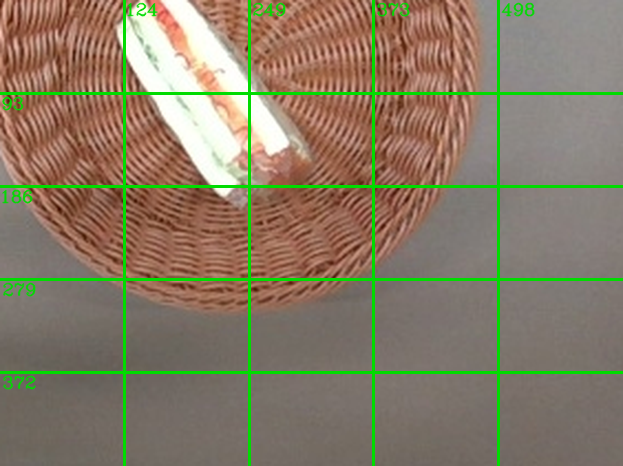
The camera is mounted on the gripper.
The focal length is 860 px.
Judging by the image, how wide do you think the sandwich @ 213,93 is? 2.1 in.
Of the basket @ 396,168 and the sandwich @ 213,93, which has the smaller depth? The sandwich.
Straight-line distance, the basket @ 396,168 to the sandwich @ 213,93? 5.6 in.
